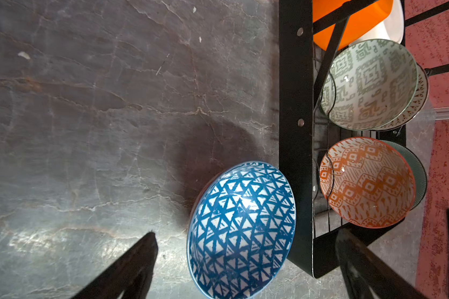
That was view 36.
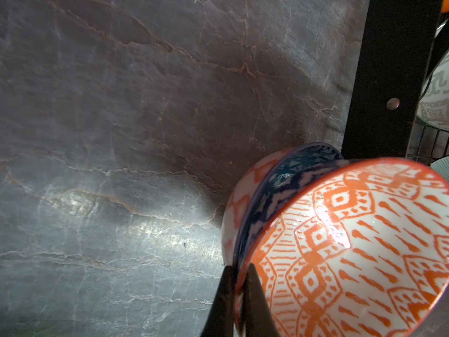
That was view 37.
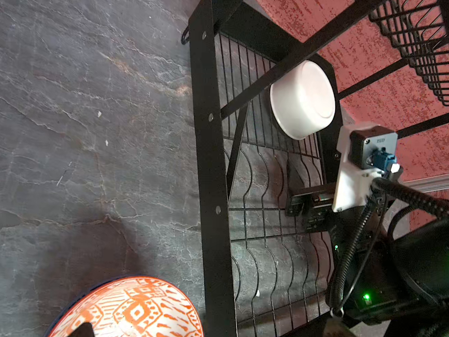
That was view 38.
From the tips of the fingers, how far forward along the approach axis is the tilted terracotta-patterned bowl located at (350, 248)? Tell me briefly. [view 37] Estimated 41 mm.
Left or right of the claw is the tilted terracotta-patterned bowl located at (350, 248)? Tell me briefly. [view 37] Should be right.
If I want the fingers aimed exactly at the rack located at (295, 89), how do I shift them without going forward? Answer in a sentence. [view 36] Shift 59 mm to the right and 41 mm up.
